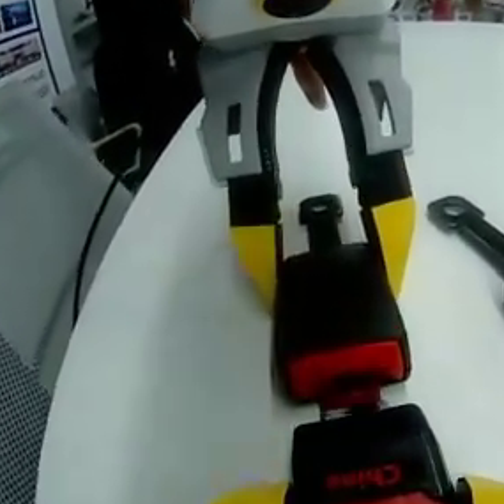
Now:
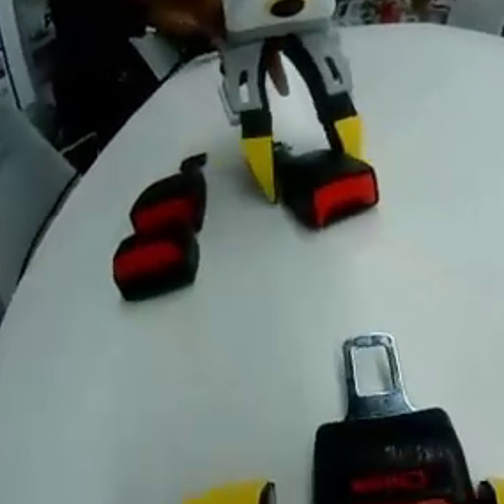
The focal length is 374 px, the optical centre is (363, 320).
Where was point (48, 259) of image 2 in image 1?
[84, 347]
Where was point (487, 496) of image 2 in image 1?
on the gripper
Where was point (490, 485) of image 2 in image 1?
on the gripper
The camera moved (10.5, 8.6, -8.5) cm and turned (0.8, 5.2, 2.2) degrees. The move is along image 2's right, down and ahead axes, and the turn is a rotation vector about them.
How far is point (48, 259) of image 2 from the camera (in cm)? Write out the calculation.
Match in image 1: (84, 347)
Lens distortion: too large to triangulate
Depth by eye ≈ 25.8 cm
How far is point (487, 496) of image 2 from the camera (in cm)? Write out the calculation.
Match in image 1: it moves with the camera, so can't triangulate
Depth by eye ≈ 9.9 cm
